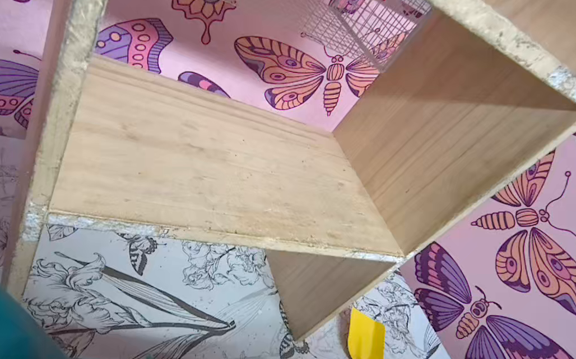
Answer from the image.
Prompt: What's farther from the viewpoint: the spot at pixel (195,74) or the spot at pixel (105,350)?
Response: Of the spot at pixel (195,74) and the spot at pixel (105,350), the more distant from the viewpoint is the spot at pixel (195,74).

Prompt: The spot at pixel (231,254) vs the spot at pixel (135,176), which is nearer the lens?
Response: Measured from the camera, the closer of the spot at pixel (231,254) and the spot at pixel (135,176) is the spot at pixel (135,176).

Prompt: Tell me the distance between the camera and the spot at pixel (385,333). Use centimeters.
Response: Relative to the camera, the spot at pixel (385,333) sits at a depth of 68.9 cm.

